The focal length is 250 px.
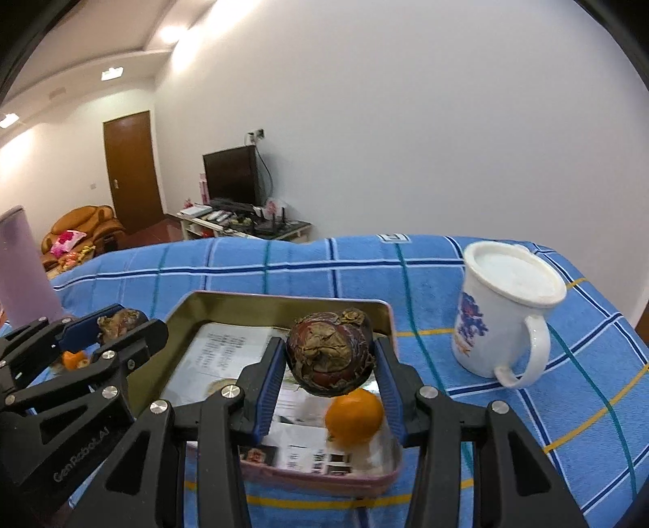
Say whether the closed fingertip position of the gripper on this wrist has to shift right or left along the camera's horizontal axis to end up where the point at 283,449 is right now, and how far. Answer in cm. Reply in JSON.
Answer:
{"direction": "left", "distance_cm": 3.2}

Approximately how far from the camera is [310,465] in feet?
0.432

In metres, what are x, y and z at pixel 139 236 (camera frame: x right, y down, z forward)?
(-3.052, -0.703, 3.155)

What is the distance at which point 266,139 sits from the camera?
153.2 cm

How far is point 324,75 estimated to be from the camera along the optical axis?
3.463ft

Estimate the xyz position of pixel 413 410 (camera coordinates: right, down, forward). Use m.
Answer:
(0.028, 0.042, 0.069)

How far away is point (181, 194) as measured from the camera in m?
2.892

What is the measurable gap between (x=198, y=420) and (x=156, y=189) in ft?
15.586

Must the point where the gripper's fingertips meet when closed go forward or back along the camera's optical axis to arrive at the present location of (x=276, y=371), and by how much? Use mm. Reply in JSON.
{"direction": "back", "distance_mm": 33}

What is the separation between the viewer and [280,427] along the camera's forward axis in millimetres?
160

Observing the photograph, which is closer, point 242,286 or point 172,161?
point 242,286

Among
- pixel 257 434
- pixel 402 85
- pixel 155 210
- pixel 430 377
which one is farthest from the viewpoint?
pixel 155 210

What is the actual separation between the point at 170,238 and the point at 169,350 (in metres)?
3.477

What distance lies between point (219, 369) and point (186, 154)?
3173 mm

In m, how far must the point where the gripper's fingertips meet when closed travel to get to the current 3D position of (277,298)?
0.109

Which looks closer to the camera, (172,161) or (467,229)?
(467,229)

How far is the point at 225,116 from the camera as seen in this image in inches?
67.03

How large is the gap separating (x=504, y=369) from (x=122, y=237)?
144.51 inches

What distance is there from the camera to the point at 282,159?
1.524 metres

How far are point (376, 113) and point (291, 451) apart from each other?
1311 millimetres

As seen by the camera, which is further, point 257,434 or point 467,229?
point 467,229

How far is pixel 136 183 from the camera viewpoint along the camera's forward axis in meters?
3.061

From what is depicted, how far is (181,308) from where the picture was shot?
0.719 ft

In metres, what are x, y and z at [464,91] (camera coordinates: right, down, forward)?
(0.580, -0.797, 0.706)

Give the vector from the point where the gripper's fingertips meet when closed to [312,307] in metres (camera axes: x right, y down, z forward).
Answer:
(-0.015, -0.012, 0.097)

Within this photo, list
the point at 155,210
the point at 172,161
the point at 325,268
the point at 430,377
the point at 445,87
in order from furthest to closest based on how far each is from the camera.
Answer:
the point at 155,210 > the point at 172,161 > the point at 445,87 > the point at 325,268 > the point at 430,377

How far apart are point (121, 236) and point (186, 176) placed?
1.193 m
